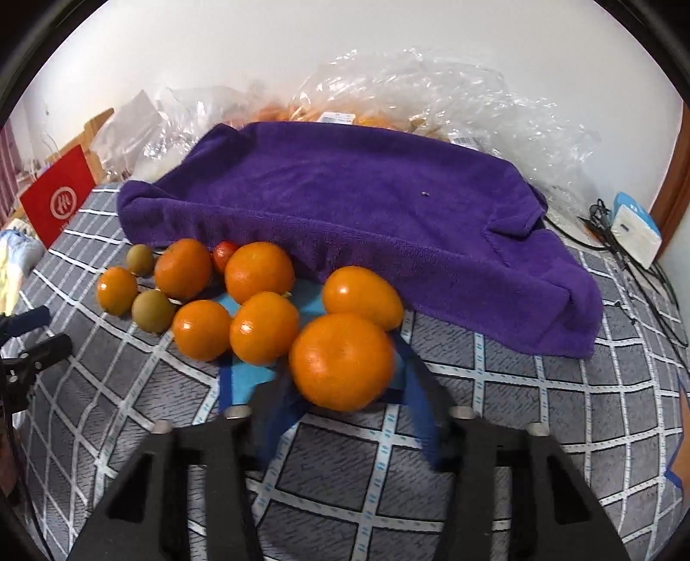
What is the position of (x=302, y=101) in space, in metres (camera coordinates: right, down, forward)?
(-0.072, -0.292, 0.322)

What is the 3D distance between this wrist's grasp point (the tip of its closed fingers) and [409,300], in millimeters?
47

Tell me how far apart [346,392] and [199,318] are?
0.076 meters

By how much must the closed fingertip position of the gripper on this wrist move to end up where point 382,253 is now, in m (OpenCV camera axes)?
(0.015, -0.057, 0.001)

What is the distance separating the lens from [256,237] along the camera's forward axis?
145 mm

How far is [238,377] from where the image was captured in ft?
0.390

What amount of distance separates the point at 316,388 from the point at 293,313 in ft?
0.124

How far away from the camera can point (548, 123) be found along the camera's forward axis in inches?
8.88

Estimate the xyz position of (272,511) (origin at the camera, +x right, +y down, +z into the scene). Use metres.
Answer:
(-0.031, 0.088, 0.078)

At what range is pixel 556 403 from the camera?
0.350 feet

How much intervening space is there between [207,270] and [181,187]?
0.128m

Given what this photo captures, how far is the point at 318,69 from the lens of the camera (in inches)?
11.56

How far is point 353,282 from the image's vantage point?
123 mm

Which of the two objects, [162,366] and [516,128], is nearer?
[162,366]

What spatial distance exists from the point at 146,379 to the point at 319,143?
28.8 centimetres

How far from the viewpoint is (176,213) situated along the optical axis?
0.500ft

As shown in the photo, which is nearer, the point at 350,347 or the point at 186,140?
the point at 350,347

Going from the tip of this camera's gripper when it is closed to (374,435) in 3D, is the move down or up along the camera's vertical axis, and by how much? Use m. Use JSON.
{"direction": "down", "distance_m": 0.025}

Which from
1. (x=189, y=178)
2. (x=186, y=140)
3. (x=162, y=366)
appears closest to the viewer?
(x=162, y=366)

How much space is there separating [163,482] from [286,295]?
0.390ft

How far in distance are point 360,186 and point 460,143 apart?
0.151 m

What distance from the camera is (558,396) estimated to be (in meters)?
0.109

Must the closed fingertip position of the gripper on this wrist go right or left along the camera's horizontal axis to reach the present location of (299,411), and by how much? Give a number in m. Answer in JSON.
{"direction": "left", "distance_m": 0.024}

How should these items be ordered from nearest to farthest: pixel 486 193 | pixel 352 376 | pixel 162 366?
1. pixel 352 376
2. pixel 162 366
3. pixel 486 193

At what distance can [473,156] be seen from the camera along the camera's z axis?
240mm

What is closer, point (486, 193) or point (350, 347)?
point (350, 347)

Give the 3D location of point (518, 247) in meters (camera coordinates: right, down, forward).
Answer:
(0.128, -0.035, 0.172)
